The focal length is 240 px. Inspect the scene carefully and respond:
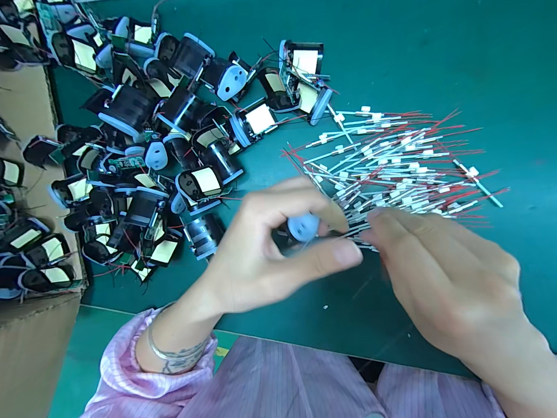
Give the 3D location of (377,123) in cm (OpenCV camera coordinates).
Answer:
(10.0, -8.7, 24.0)

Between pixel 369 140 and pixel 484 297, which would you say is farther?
pixel 369 140

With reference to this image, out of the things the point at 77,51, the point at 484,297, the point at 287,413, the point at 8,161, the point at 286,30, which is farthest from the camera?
the point at 8,161

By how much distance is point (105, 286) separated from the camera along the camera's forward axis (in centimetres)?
31.1

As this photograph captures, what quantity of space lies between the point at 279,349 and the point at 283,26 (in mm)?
380

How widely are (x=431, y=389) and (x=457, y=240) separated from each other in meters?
0.18

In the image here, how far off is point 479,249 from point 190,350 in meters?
0.25

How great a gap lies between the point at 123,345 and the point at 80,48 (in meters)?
0.34

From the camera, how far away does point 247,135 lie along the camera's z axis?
10.02 inches

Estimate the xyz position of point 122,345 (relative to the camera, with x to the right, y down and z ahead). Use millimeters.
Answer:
(-164, 144, 251)

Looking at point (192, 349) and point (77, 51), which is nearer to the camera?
point (192, 349)

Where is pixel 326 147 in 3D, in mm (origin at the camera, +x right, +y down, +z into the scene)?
(51, -65, 252)

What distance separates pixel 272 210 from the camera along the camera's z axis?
0.501 ft

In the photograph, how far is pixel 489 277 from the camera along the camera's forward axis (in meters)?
0.12

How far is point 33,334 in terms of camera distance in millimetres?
258

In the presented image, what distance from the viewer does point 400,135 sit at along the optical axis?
23.7 cm

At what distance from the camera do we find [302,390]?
0.781ft

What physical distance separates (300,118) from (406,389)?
0.29m

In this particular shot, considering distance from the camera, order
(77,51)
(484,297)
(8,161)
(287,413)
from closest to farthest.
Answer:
(484,297) < (287,413) < (77,51) < (8,161)

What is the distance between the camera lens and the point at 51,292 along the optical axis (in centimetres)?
30.2

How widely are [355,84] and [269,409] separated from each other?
332 millimetres

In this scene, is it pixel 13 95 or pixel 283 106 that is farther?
pixel 13 95

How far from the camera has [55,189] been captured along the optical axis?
28.6 centimetres
